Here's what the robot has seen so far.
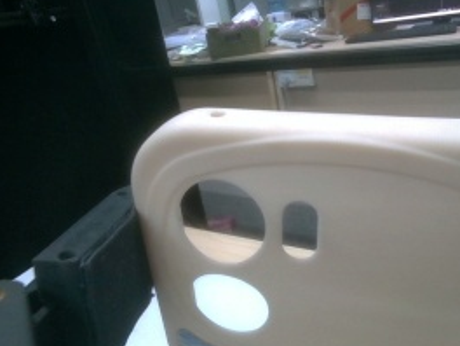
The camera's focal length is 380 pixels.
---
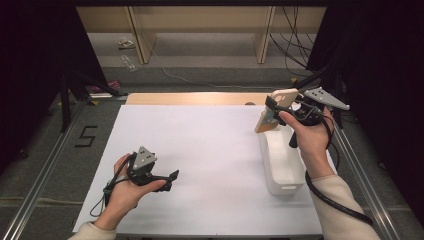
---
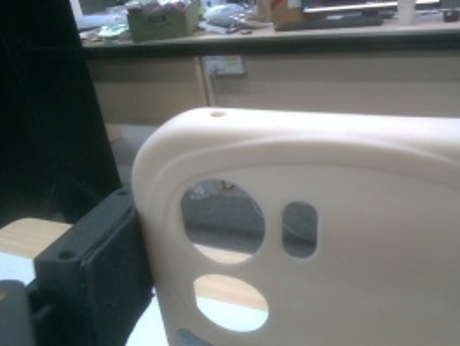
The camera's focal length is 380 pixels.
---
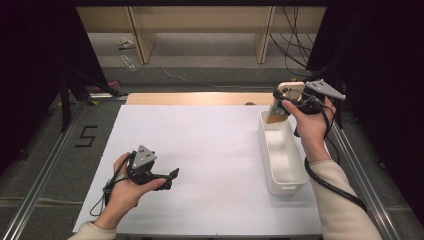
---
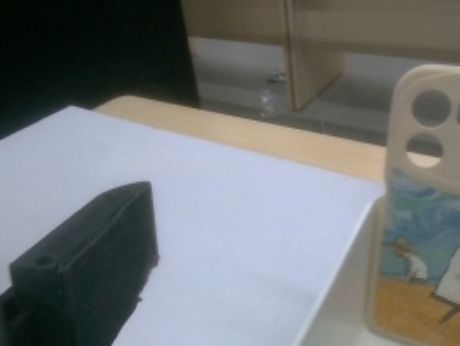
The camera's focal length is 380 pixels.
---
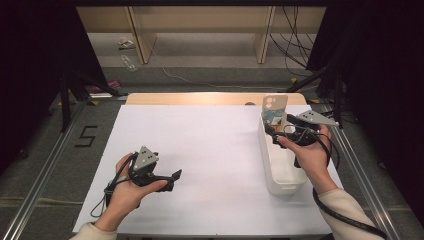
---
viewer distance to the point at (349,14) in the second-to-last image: 1.5 metres
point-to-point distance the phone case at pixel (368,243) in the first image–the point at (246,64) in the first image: 1.6 metres
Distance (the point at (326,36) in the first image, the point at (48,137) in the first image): 1.2 metres
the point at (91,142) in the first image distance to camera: 1.5 metres
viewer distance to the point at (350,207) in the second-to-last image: 0.3 metres
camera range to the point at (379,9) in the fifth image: 1.4 metres
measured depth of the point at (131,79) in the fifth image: 1.6 metres
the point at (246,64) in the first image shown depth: 1.6 metres
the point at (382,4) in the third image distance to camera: 1.6 metres
